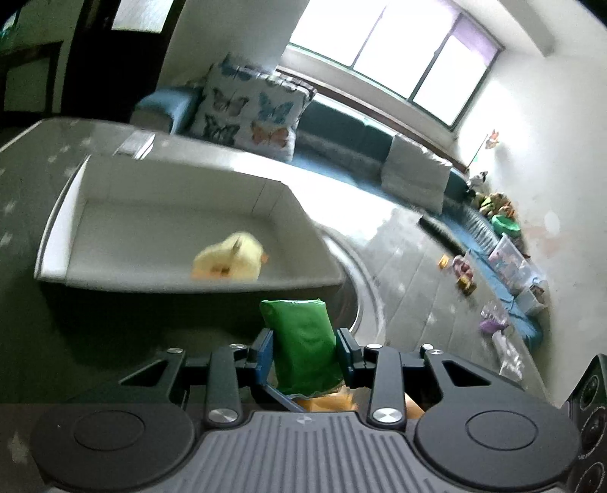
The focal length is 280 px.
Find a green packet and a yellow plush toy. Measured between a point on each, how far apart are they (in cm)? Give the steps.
Green packet: pixel (303, 341), depth ≈ 13.6 cm
Yellow plush toy: pixel (229, 258), depth ≈ 25.7 cm
Gap across the image ≈ 8.3 cm
Depth gap = 25.7 − 13.6 = 12.1 cm
Distance = √(gap across the image² + depth gap²) = √(8.3² + 12.1²) = 14.7 cm
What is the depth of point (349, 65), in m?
2.143
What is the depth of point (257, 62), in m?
1.506
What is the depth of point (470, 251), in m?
1.803
